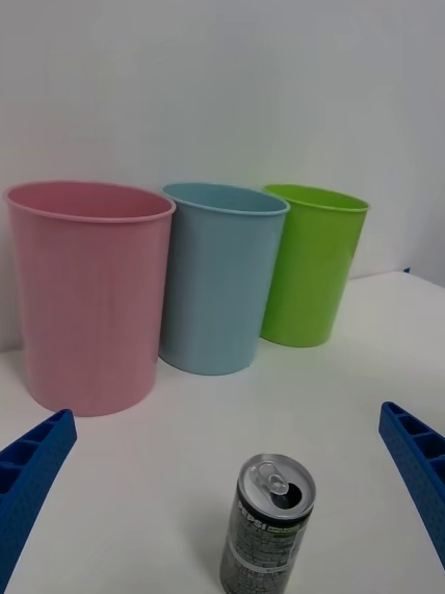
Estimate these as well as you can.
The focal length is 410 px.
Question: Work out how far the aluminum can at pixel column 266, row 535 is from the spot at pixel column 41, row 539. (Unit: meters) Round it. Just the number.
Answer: 0.19

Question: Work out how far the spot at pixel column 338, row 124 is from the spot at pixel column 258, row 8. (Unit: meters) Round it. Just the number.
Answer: 0.24

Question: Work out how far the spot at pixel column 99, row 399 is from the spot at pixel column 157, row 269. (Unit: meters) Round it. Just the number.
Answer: 0.16

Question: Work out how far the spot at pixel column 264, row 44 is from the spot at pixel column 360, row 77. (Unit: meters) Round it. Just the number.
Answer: 0.22

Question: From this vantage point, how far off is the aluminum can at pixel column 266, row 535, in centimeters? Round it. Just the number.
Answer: 25

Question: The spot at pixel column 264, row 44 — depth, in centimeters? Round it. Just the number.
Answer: 56

